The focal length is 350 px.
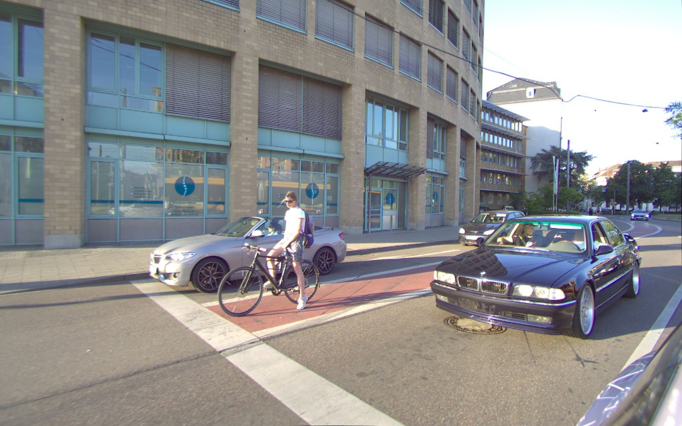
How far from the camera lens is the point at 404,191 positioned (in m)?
20.7

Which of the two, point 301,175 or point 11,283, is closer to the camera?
point 11,283

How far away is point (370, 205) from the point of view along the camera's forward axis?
64.8ft

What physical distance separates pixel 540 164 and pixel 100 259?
232 feet

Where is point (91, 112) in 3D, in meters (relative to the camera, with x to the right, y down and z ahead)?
(-7.99, -3.01, 11.47)

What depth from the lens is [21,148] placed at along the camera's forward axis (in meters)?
11.0

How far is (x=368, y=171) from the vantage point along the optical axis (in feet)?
57.8

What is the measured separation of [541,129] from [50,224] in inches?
2837

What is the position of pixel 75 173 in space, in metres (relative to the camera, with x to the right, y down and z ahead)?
(-7.91, -1.05, 10.70)

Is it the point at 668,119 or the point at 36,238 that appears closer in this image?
the point at 36,238

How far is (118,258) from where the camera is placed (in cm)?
918

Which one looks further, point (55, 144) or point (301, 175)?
point (301, 175)

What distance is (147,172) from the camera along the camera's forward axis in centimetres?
1231

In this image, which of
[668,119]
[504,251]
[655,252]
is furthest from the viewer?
[668,119]

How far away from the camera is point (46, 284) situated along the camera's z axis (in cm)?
680

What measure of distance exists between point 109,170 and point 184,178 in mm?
2316

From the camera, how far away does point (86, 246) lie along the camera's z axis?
10.6m

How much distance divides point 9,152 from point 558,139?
72811 mm

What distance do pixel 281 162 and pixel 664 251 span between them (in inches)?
613

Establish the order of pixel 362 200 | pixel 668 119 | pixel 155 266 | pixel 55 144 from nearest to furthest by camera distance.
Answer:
1. pixel 155 266
2. pixel 55 144
3. pixel 362 200
4. pixel 668 119

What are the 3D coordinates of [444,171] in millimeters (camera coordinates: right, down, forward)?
(7489, -2456, 24363)

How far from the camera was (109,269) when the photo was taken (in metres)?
7.95

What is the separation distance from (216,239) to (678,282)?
359 inches
